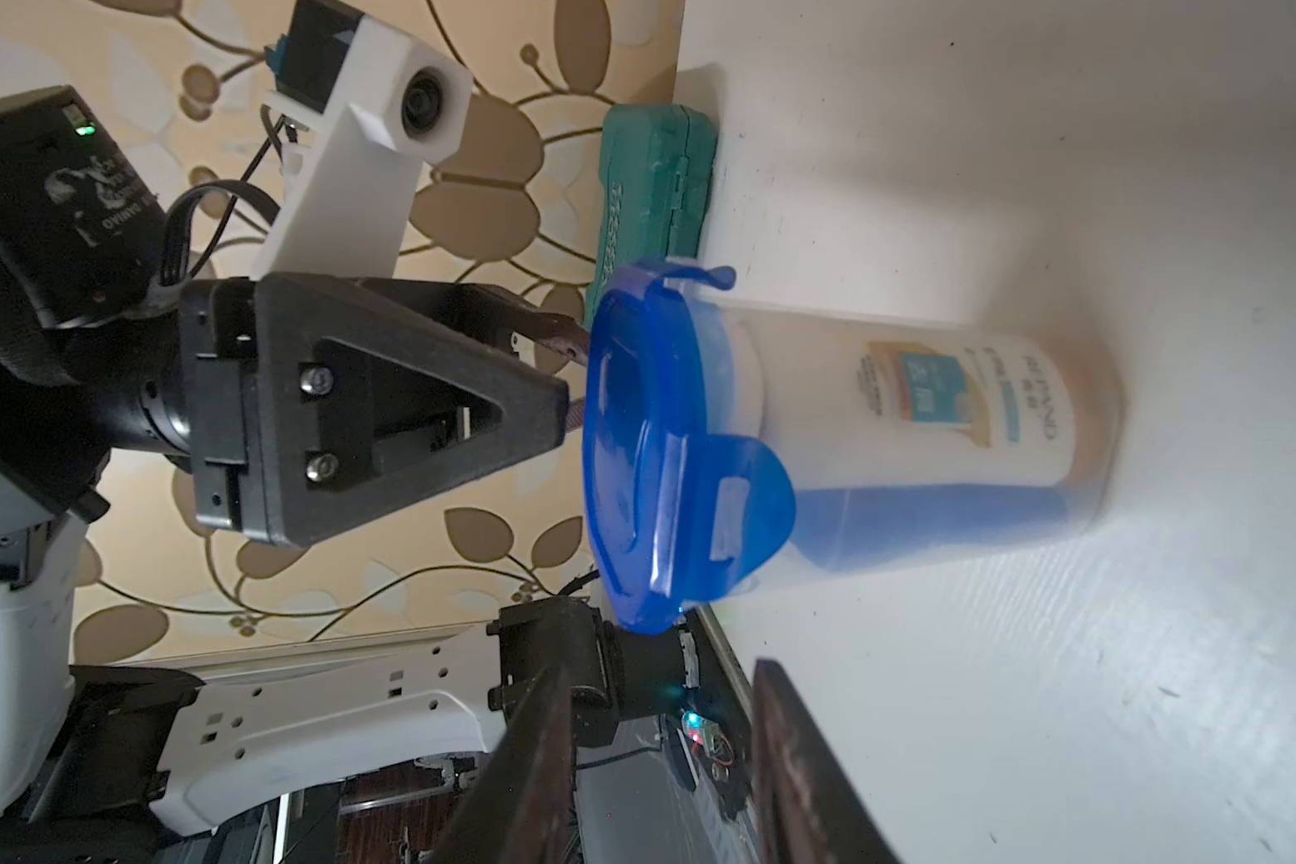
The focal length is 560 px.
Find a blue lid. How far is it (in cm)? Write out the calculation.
Position in the image: (680, 547)
Edges: (624, 266), (713, 598)
Size in the image = sqrt((713 - 624)^2 + (598 - 266)^2) = 344 px
True size: about 7.4 cm
Depth = focal length * true size / size in the image = 560 * 7.4 / 344 = 12.0 cm
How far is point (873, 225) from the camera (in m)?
0.26
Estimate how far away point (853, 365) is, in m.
0.13
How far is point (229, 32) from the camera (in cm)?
46.5
